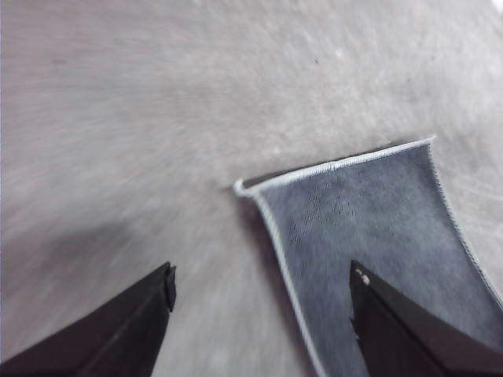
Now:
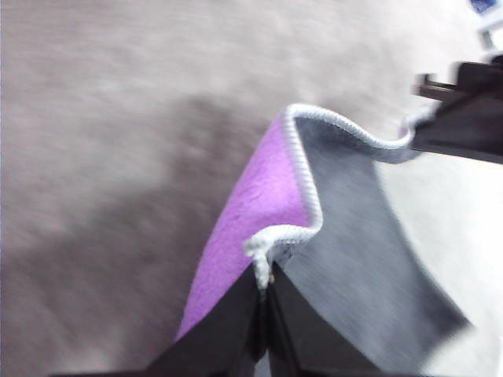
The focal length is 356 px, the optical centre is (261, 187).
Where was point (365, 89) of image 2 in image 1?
[444, 164]
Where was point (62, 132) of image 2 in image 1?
[258, 172]
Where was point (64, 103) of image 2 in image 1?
[260, 159]
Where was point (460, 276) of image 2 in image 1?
out of view
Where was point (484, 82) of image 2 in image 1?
out of view
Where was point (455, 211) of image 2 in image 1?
out of view
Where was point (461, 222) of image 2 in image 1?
out of view
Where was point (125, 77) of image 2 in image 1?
[286, 149]
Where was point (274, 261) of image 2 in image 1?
on the gripper
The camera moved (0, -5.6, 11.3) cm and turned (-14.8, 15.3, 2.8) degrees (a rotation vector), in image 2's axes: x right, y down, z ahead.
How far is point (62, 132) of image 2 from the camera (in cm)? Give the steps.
In image 1: (258, 172)
Lens distortion: small
Without the rotation = (258, 172) rotated by (14.8, -15.3, -2.8) degrees = (154, 76)
Parallax in x = 154 - 62 = 92 px
Pixels from centre = 154 - 261 = -107 px
Depth = (focal length * move right - pixels from centre * move ahead) / parallax = (356 * 0 - (-107) * 11.3) / 92 = (0 - (-1209.1)) / 92 = 1209.1 / 92 = 13.1 cm
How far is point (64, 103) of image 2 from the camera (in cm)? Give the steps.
In image 1: (260, 159)
Lens distortion: small
Without the rotation = (260, 159) rotated by (14.8, -15.3, -2.8) degrees = (155, 61)
Parallax in x = 155 - 64 = 91 px
Pixels from centre = 155 - 261 = -106 px
Depth = (focal length * move right - pixels from centre * move ahead) / parallax = (356 * 0 - (-106) * 11.3) / 91 = (0 - (-1197.8)) / 91 = 1197.8 / 91 = 13.2 cm
